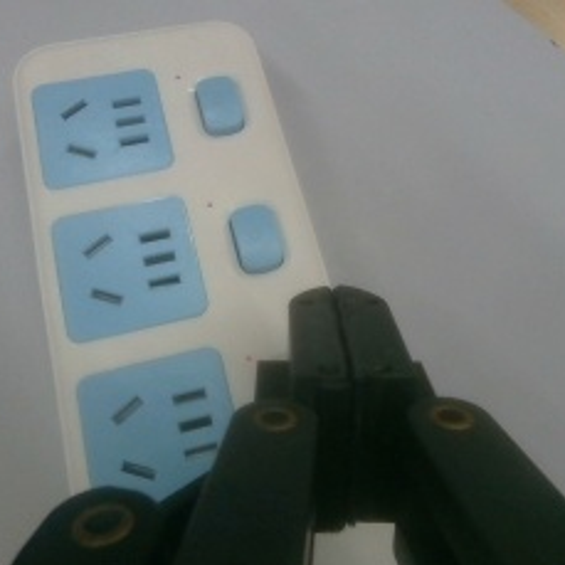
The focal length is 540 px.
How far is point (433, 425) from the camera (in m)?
0.070
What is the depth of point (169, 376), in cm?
12.7
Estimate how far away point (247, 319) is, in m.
0.134
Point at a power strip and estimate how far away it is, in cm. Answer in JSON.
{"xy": [178, 257], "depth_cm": 13.7}
